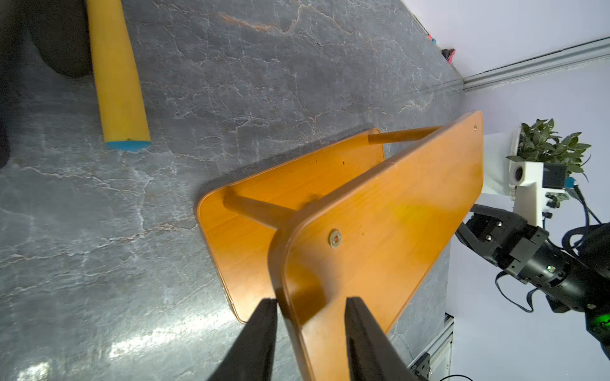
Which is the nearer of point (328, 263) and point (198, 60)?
point (328, 263)

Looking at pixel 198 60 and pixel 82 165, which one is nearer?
pixel 82 165

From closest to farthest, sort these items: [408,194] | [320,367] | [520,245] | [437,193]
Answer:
1. [320,367]
2. [408,194]
3. [437,193]
4. [520,245]

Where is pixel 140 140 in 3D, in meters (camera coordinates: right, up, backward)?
(-0.114, 0.030, -0.147)

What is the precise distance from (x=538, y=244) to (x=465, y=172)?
136mm

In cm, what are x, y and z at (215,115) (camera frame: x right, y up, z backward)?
(-8.4, 6.3, -19.7)

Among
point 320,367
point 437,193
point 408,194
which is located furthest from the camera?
point 437,193

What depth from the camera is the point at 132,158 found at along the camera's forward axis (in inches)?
6.35

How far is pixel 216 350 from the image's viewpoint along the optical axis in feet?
0.683

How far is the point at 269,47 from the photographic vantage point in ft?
0.749

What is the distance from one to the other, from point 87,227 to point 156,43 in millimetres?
137

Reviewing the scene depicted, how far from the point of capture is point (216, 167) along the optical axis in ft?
0.656

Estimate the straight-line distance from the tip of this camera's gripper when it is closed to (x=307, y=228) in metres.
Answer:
0.036

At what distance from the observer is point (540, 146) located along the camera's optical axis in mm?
427

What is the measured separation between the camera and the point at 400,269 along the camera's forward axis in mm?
139

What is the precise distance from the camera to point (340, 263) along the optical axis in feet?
0.331

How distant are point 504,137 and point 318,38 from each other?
47.9 centimetres

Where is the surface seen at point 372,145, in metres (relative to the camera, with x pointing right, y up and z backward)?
(0.105, 0.063, -0.342)

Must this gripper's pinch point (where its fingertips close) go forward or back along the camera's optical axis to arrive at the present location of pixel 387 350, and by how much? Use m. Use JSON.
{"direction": "back", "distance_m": 0.031}

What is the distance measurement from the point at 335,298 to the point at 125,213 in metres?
0.164

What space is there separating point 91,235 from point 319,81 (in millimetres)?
263

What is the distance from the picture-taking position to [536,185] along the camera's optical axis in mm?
267

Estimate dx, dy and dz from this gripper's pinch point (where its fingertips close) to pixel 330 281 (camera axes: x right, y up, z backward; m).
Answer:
(0.010, 0.011, -0.002)

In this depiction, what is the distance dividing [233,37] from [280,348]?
32.0cm

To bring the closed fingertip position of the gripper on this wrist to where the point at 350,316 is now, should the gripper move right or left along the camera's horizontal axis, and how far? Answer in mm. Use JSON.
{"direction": "right", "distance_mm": 17}

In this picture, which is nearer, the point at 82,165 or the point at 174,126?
the point at 82,165

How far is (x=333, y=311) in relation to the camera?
9.9 centimetres
